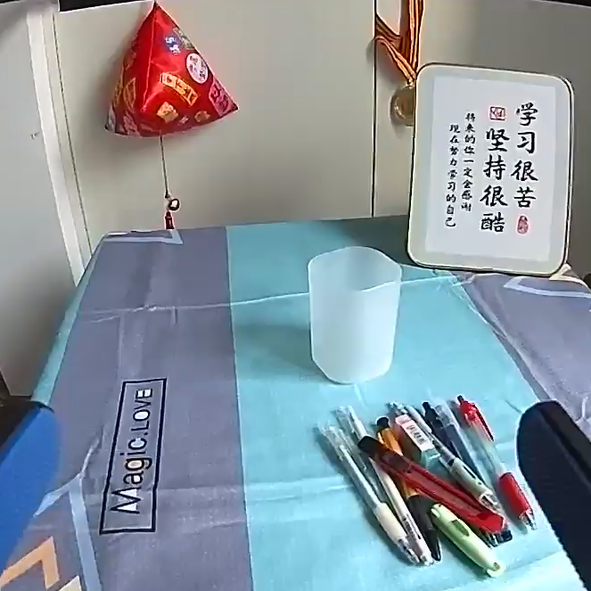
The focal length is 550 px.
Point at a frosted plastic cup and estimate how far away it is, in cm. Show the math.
Location: (360, 341)
Edge pixels: (354, 246), (354, 382)
Size in pixels = 382 - 246 = 136 px
True size: about 11.8 cm
Depth = focal length * true size / size in pixels = 550 * 11.8 / 136 = 47.7 cm
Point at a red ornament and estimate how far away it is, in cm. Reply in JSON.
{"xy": [167, 92], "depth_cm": 71.5}
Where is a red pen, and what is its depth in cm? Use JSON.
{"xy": [513, 498], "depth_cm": 33.2}
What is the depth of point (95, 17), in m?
0.781
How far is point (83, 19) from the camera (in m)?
0.782
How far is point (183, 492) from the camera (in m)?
0.356
